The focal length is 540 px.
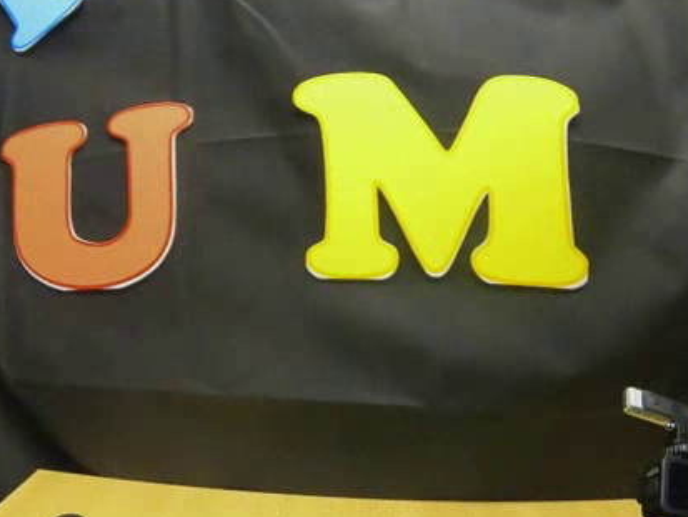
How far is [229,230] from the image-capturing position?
65.6 centimetres

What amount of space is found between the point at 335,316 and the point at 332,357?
0.058 meters

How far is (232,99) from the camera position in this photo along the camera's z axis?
665 millimetres

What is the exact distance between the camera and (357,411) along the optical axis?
0.636m

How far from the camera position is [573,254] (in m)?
0.601

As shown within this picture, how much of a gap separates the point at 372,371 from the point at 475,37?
1.658ft

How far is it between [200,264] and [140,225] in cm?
10.2

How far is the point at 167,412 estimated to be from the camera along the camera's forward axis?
0.659 meters

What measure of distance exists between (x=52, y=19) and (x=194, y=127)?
35.9 centimetres

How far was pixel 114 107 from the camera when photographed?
0.679 meters

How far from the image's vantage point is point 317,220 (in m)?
0.647

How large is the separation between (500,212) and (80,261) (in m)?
0.542

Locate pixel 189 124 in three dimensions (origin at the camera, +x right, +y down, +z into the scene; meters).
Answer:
(-0.188, -0.209, 0.668)

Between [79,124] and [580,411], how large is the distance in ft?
2.612

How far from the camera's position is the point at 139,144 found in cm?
67.2

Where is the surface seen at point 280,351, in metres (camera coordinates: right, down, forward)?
(-0.077, 0.129, 0.643)

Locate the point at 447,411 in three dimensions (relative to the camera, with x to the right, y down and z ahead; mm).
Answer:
(133, 204, 628)

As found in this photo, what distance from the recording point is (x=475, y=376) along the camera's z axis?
61.9 cm

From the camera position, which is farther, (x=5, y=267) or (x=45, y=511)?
(x=5, y=267)
